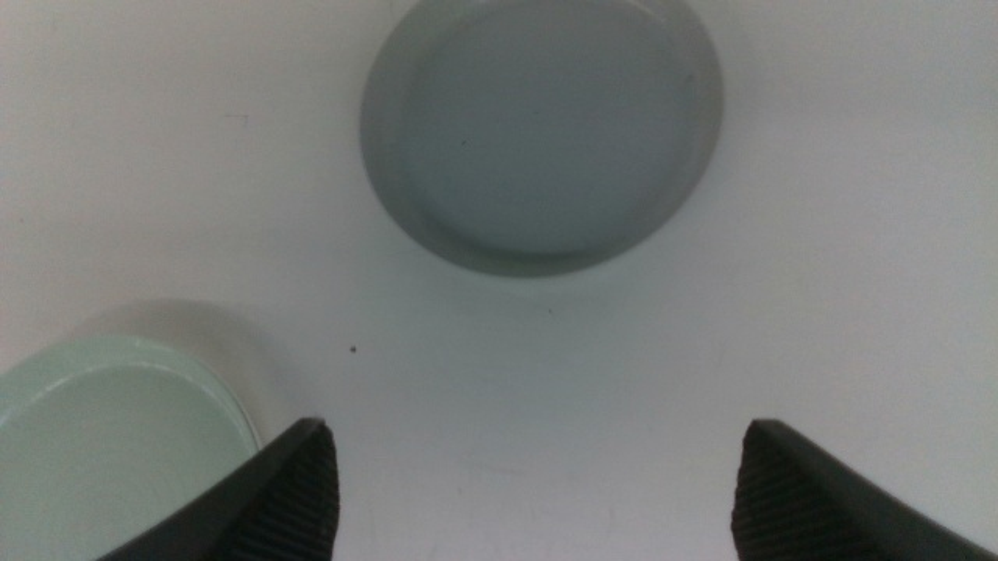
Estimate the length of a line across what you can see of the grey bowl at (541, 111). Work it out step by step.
Physical span ≈ 18.1 cm
Opposite edges: (360, 137), (716, 137)
Span in the image = 716 − 360 = 356 px
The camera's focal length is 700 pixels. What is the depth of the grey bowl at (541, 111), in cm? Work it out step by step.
Depth = focal length × physical span ÷ span in the image = 700 × 18.1 ÷ 356 = 35.6 cm
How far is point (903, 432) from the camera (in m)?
0.30
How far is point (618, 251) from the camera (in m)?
0.34
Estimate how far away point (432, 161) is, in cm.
37.9
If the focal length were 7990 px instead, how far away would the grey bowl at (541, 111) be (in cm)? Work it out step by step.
Depth = focal length × physical span ÷ span in the image = 7990 × 18.1 ÷ 356 = 406.2 cm
